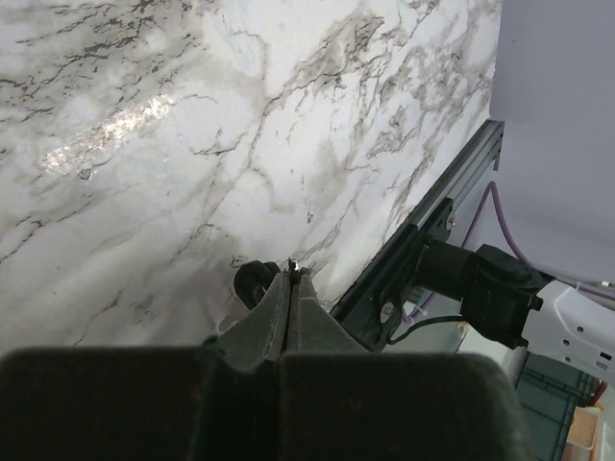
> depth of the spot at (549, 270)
70.8 centimetres.
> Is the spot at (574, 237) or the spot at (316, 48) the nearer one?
The spot at (316, 48).
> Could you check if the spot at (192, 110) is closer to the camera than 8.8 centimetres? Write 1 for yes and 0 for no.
0
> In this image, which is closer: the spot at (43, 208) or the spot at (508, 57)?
The spot at (43, 208).
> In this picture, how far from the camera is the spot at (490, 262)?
39.8 centimetres.
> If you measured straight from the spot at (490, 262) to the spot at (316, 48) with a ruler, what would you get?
29.2 centimetres.
